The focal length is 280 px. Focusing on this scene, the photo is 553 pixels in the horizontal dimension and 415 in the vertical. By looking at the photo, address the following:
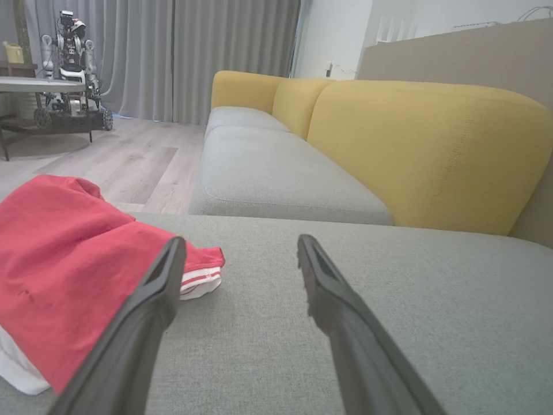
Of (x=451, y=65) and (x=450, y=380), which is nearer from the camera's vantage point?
(x=450, y=380)

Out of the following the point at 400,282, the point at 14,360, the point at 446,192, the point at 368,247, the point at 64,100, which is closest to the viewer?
the point at 14,360

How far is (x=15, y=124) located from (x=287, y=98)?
226.6cm

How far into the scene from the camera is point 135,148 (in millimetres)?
2120

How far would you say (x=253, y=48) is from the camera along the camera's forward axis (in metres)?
3.34

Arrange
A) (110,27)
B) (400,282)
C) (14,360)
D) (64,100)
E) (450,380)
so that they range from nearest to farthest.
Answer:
1. (14,360)
2. (450,380)
3. (400,282)
4. (64,100)
5. (110,27)

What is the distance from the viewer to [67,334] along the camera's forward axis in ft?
0.71

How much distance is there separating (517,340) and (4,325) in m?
0.54

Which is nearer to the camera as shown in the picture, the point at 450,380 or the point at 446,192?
the point at 450,380

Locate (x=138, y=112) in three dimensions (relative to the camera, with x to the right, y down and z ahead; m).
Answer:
(-1.738, -1.202, 3.340)

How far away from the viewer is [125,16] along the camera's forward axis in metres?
2.88

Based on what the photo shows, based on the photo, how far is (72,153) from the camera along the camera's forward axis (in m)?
1.79

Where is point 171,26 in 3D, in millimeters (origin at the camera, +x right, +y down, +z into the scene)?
(-1193, -2092, 3032)

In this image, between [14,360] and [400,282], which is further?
[400,282]

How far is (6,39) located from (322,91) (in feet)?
9.55

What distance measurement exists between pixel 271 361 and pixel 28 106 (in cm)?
325.7

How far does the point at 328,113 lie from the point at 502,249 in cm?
100.3

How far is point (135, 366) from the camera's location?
6.1cm

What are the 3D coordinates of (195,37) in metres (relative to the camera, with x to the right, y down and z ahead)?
(-0.945, -2.002, 3.151)

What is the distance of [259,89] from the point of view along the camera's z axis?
8.673 ft

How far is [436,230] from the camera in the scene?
2.102ft

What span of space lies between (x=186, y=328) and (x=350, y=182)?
2.483 ft

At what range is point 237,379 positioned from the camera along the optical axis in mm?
256
